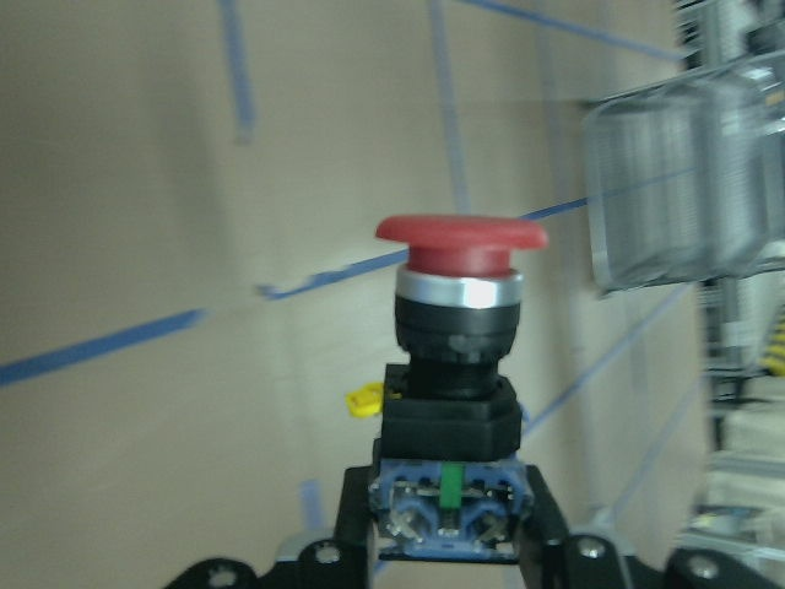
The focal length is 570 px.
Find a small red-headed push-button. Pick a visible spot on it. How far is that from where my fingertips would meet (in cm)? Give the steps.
Where the fingertips would meet: pixel (439, 500), depth ~ 16.0 cm
Small red-headed push-button: pixel (448, 244), depth ~ 12.4 cm
Forward = object depth - fingertip depth = 12.4 - 16.0 = -3.6 cm
Right of the fingertips ~ -0.1 cm
Down from the fingertips ~ -6.9 cm
Total distance = sqrt(forward**2 + right**2 + down**2) = sqrt((-3.6)**2 + (-0.1)**2 + (-6.9)**2) = 7.8 cm
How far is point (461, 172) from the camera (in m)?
0.643
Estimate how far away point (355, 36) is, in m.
0.512
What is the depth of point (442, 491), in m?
0.131
